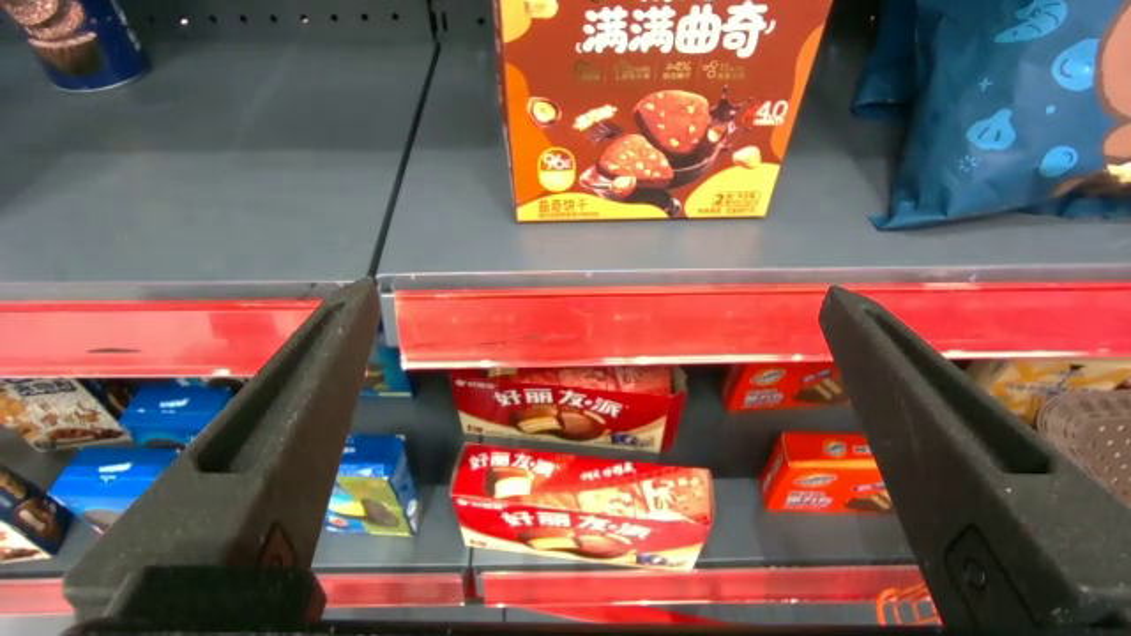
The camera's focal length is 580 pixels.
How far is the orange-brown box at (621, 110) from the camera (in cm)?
26.5
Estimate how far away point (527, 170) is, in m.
0.287
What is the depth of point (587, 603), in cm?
60.2
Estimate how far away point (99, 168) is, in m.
0.359
